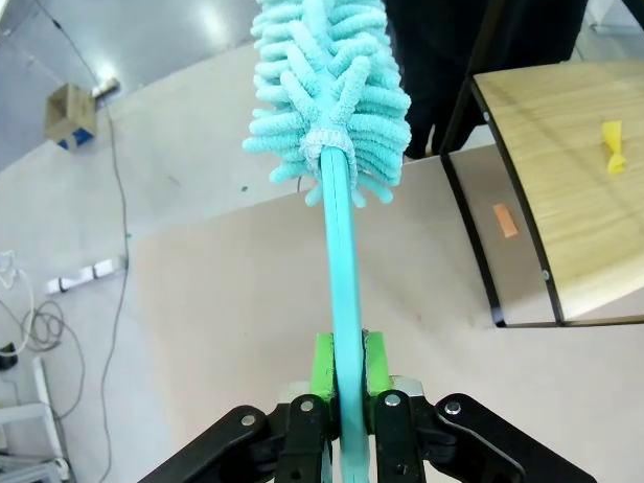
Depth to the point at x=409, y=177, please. 0.424 m
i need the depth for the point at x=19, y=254 1.545 m
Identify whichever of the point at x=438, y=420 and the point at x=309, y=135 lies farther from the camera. The point at x=309, y=135
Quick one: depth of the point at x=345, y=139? 0.129 m
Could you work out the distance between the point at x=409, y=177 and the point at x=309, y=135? 0.312 m
